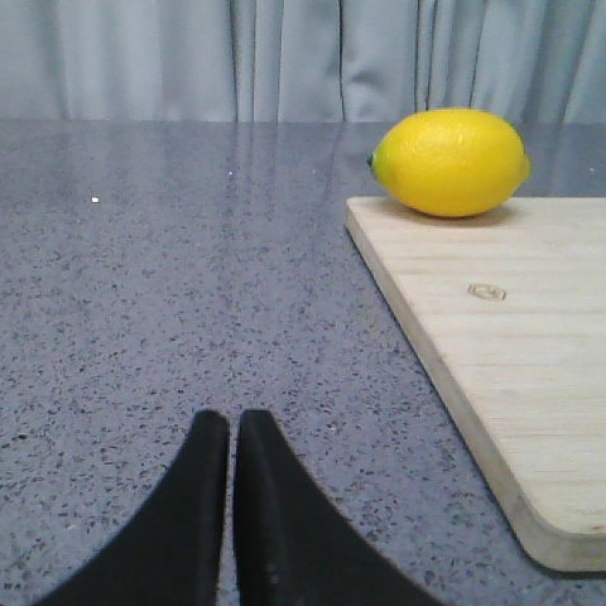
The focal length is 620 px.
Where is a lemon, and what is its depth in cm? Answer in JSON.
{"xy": [453, 160], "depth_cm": 34.6}
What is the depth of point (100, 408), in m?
0.240
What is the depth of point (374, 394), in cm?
25.1
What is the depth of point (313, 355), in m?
0.276
